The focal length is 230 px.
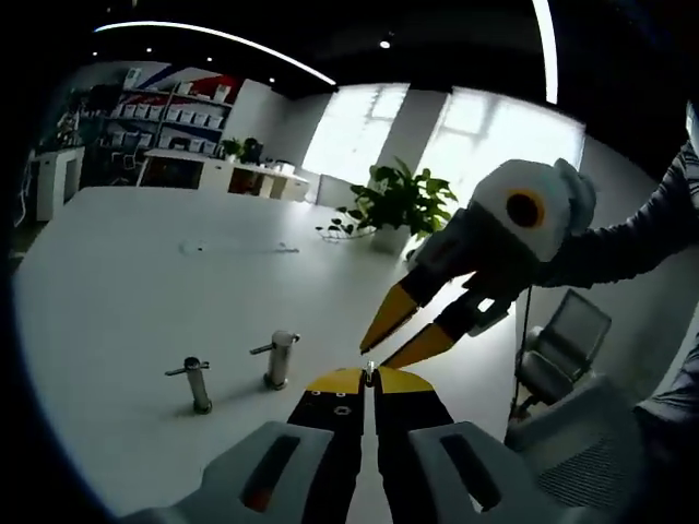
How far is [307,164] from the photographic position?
3993 millimetres

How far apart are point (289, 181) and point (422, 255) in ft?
10.75

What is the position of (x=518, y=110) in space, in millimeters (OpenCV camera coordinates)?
(1848, -1879, 1836)

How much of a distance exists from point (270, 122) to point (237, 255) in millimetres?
5471

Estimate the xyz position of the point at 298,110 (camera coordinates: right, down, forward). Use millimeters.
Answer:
(-1481, -3533, 4214)

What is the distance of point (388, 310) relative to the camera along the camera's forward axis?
144mm

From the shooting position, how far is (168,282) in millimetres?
259

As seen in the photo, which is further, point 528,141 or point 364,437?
point 528,141

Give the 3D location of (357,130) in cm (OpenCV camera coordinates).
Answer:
(-10.7, -220.6, 327.5)

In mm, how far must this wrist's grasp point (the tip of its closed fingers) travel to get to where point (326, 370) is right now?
164

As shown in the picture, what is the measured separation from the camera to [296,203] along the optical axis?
1181 mm

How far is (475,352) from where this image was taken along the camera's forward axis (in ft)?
1.38

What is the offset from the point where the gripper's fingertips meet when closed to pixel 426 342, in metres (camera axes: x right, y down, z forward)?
(0.035, -0.012, 0.018)

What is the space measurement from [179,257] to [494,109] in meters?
3.20

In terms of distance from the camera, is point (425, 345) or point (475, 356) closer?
point (425, 345)

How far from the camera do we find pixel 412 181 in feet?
2.73

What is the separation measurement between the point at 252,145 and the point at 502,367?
3867 mm

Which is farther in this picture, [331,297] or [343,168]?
[343,168]

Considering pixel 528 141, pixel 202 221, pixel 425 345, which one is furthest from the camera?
pixel 528 141

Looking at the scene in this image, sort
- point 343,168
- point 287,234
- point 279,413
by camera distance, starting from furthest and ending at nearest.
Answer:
point 343,168, point 287,234, point 279,413

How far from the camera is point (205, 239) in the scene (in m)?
0.42

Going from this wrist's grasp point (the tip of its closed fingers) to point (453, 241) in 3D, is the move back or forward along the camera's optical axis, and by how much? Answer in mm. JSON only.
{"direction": "forward", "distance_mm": 45}

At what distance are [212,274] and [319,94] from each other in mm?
5154

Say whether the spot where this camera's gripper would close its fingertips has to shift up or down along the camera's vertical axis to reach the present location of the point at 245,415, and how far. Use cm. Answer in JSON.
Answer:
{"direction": "down", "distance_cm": 7.7}

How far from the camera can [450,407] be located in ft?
0.84

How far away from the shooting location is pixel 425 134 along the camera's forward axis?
2455 millimetres

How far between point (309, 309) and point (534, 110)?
3163 mm
